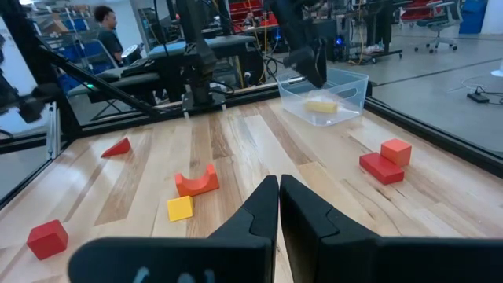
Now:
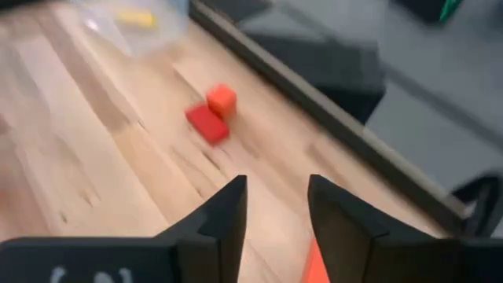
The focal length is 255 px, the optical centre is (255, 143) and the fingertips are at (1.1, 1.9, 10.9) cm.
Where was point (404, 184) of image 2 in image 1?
out of view
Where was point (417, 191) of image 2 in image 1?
out of view
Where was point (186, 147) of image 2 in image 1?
[358, 181]
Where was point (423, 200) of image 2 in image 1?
out of view
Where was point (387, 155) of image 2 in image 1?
out of view
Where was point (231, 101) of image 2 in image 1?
[405, 150]
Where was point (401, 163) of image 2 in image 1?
out of view
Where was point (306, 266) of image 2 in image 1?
out of view
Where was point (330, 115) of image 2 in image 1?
out of view
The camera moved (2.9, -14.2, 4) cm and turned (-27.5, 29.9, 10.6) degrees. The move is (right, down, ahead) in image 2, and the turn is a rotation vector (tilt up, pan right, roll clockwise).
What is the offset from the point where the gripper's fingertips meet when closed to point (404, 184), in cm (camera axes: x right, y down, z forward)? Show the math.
Same point in image 1: out of view, so can't triangulate
Depth by eye ≈ 30.5 cm
Right of the camera ≈ 18.0 cm
Down from the camera ≈ 4.9 cm
Offset = (right, down, depth) - fingertips = (18.0, 4.9, 30.5) - (1.1, 1.9, 10.9) = (16.9, 3.0, 19.6) cm
Between the fingers? no
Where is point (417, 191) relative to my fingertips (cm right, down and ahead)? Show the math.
Same point in image 1: out of view, so can't triangulate
Depth by eye ≈ 29.7 cm
Right of the camera ≈ 19.2 cm
Down from the camera ≈ 5.7 cm
Offset = (right, down, depth) - fingertips = (19.2, 5.7, 29.7) - (1.1, 1.9, 10.9) = (18.1, 3.8, 18.8) cm
Between the fingers? no
